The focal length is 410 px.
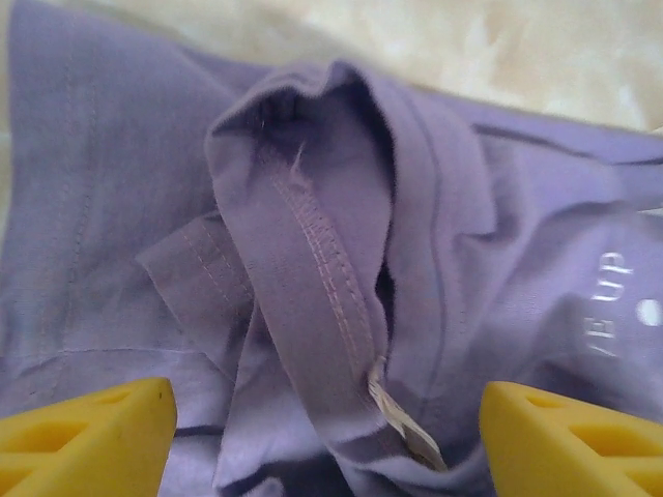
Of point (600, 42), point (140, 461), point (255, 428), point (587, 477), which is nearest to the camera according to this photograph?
point (587, 477)

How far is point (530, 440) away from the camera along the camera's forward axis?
0.07m

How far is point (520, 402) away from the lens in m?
0.08

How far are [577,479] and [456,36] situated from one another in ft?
0.55

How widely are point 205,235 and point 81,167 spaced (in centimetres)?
4.5

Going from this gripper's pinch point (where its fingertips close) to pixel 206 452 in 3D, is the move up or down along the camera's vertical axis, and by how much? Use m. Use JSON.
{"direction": "down", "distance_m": 0.028}

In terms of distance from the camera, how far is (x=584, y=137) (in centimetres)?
17.9

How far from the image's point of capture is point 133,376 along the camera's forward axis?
129 mm

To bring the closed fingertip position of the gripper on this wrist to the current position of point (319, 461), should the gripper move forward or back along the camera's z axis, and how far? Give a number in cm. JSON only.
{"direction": "forward", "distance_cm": 3.3}

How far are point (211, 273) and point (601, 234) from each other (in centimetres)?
14.6

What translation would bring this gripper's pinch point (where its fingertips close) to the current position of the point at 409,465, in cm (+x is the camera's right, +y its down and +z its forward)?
(2.3, 2.5, 1.8)

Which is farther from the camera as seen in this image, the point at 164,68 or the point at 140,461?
the point at 164,68

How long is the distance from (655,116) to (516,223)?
12.1 centimetres

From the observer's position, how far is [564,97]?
18.4cm

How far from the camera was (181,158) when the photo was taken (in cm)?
13.3

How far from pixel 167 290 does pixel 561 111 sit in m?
0.18

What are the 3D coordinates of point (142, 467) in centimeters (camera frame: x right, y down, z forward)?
(-3.6, 4.3, 8.0)

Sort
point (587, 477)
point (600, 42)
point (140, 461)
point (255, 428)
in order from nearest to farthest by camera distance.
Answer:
1. point (587, 477)
2. point (140, 461)
3. point (255, 428)
4. point (600, 42)

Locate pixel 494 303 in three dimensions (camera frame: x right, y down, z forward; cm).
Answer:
(5.6, 1.7, 13.4)

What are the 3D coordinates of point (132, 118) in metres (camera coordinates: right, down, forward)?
(-0.062, -0.043, 0.130)

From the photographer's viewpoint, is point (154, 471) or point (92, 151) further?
point (92, 151)

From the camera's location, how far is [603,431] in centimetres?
7.2

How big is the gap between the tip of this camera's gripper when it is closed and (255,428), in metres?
0.04

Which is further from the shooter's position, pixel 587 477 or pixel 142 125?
pixel 142 125

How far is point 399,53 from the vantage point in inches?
6.43

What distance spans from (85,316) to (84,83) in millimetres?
74

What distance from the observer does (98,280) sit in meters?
0.13
